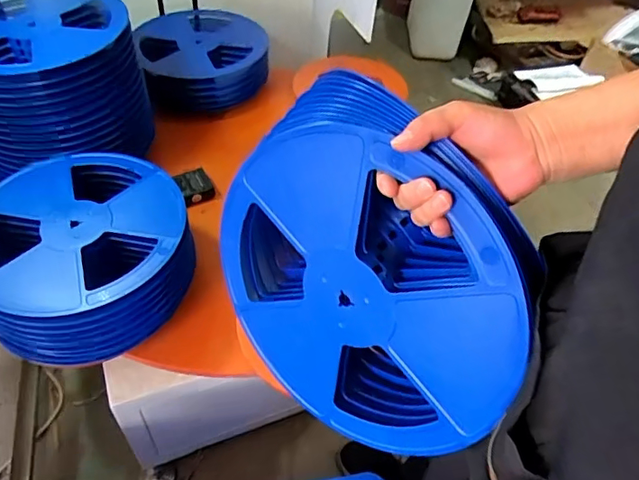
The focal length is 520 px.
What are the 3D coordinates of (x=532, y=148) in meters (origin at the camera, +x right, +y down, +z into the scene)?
(0.155, -0.067, 0.393)

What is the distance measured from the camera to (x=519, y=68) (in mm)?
2170

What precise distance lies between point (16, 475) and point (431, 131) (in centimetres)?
123.0

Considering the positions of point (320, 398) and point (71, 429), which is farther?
point (71, 429)

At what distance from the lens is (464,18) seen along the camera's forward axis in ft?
7.427

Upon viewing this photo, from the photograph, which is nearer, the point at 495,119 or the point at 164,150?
the point at 495,119

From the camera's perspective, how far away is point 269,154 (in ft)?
1.590

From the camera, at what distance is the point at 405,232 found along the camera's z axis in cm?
51.0

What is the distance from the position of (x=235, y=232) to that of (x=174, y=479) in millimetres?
827

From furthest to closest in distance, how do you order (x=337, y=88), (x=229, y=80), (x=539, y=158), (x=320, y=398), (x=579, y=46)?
(x=579, y=46) → (x=229, y=80) → (x=320, y=398) → (x=337, y=88) → (x=539, y=158)

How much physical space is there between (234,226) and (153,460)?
2.306 ft

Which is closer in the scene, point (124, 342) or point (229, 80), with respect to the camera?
point (124, 342)

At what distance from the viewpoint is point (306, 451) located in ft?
4.008

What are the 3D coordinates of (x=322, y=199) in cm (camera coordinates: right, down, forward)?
(0.2, -3.7, 47.7)

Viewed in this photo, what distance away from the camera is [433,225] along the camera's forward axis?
403 mm

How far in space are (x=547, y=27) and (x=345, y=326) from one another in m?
2.231

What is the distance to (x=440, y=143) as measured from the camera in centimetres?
40.4

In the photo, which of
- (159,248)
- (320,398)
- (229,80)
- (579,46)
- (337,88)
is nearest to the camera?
(337,88)

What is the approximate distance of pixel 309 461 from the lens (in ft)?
4.001

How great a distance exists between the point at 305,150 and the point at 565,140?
0.673 ft

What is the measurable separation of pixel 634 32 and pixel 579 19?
0.981 feet

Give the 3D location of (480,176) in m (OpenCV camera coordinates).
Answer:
(0.123, -0.049, 0.407)

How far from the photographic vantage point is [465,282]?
0.421 m
